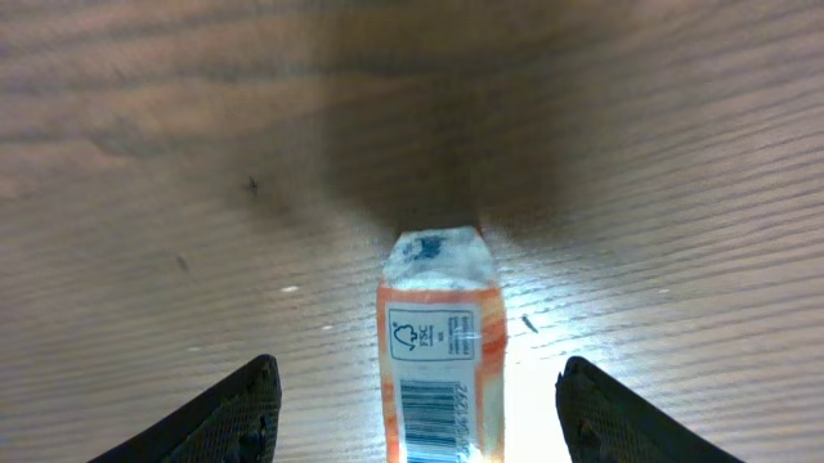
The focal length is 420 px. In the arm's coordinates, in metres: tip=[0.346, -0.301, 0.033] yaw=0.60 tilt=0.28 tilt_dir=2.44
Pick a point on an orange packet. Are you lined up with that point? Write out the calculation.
Orange packet: at (442, 317)
Where the gripper would land: (411, 379)
Offset right in the image ~ 0.006 m
Offset up in the image ~ 0.020 m
Image right, in the arm's axes = (cos(yaw), sin(yaw)) = (cos(0.60), sin(0.60)) = (0.825, 0.565)
Image up, in the arm's axes = (-sin(yaw), cos(yaw)) = (-0.565, 0.825)
Move = offset right * image right + offset up * image up = 0.006 * (0.825, 0.565) + 0.020 * (-0.565, 0.825) = (-0.006, 0.020) m
Goal = tip + move = (0.346, -0.301) + (-0.006, 0.020) = (0.340, -0.281) m
Length of the move = sqrt((-0.006)**2 + 0.020**2) = 0.021 m
Lined up (within 0.02 m)? 0.021 >= 0.02, so no
